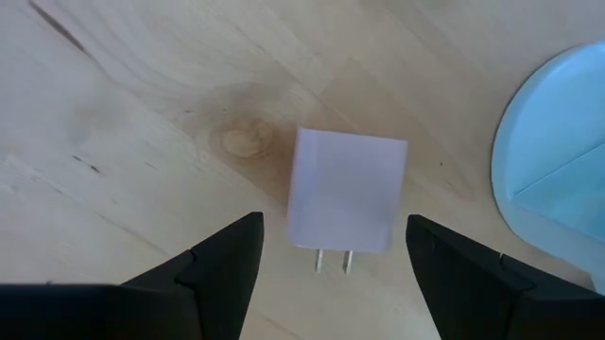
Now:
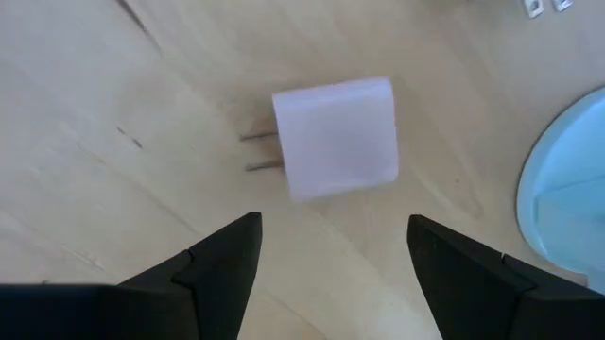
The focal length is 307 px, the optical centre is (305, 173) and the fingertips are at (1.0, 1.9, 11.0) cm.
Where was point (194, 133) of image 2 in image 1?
[151, 151]
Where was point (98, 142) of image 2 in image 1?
[53, 172]
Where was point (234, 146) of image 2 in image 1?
[197, 159]
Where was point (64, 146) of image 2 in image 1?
[18, 181]
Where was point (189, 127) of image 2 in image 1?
[145, 145]
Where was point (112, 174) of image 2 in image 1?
[73, 205]
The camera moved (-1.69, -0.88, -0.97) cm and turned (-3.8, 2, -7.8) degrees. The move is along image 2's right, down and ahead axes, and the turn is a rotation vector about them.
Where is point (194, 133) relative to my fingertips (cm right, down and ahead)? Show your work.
In image 1: (151, 151)
Lens distortion: small
With the camera's turn undone = (151, 151) rotated by (3.8, -2, 7.8) degrees = (142, 108)
Parallax in x = 142 - 194 = -52 px
Pixels from centre = 142 - 305 = -163 px
Depth = (focal length * move right - pixels from centre * move ahead) / parallax = (307 * (-1.69) - (-163) * (-0.97)) / (-52) = (-518.83 - 158.11) / (-52) = -676.94 / (-52) = 13.0 cm
Right of the camera = (x - centre x) * depth / focal length = (194 - 305) * 13.0 / 307 = -4.7 cm
Down from the camera = (y - centre y) * depth / focal length = (133 - 173) * 13.0 / 307 = -1.7 cm
From the fingertips = (right, down, depth) - fingertips = (-4.7, -1.7, 13.0) - (1.0, 1.9, 11.0) = (-5.7, -3.6, 2.0) cm
Is that point where the fingertips would close? no
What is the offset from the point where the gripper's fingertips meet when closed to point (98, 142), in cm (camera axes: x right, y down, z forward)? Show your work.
In image 1: (53, 172)
Lens distortion: small
With the camera's turn undone = (53, 172) rotated by (3.8, -2, 7.8) degrees = (37, 115)
Parallax in x = 37 - 98 = -61 px
Pixels from centre = 37 - 305 = -268 px
Depth = (focal length * move right - pixels from centre * move ahead) / parallax = (307 * (-1.69) - (-268) * (-0.97)) / (-61) = (-518.83 - 259.96) / (-61) = -778.79 / (-61) = 12.8 cm
Right of the camera = (x - centre x) * depth / focal length = (98 - 305) * 12.8 / 307 = -8.6 cm
Down from the camera = (y - centre y) * depth / focal length = (142 - 173) * 12.8 / 307 = -1.3 cm
From the fingertips = (right, down, depth) - fingertips = (-8.6, -1.3, 12.8) - (1.0, 1.9, 11.0) = (-9.6, -3.2, 1.8) cm
Is that point where the fingertips would close? no
